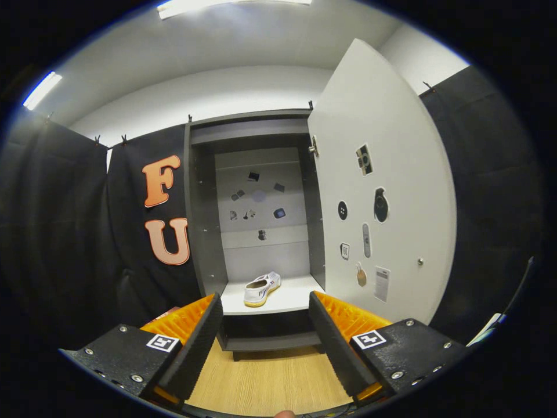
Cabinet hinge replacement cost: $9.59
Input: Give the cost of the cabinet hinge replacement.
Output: The cabinet hinge replacement costs $9.59.
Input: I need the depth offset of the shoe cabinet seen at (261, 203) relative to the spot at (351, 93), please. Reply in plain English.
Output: Relative to the spot at (351, 93), the shoe cabinet seen at (261, 203) is further back by 524 millimetres.
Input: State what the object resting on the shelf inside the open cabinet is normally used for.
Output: It is a shoe, which is normally worn to cover and protect the foot.
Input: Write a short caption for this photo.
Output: A gripper with orange fingers faces an open cabinet holding a single shoe on its shelf.
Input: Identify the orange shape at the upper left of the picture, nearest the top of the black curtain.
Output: It is a large orange letter F.
